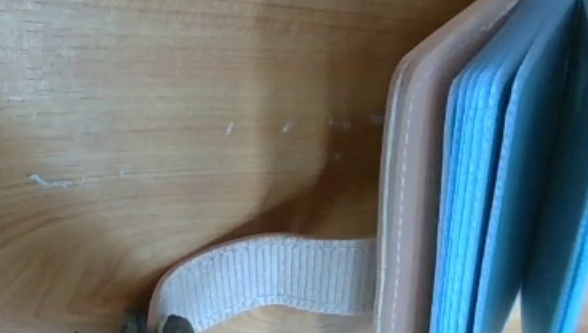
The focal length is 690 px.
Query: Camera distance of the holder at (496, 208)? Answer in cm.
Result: 14.7 centimetres
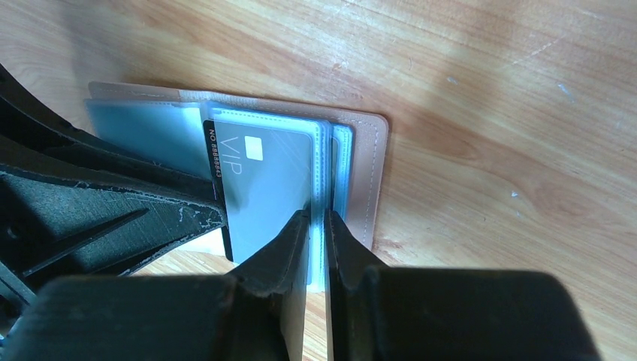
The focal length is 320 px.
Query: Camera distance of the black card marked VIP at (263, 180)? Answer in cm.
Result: 15.1 centimetres
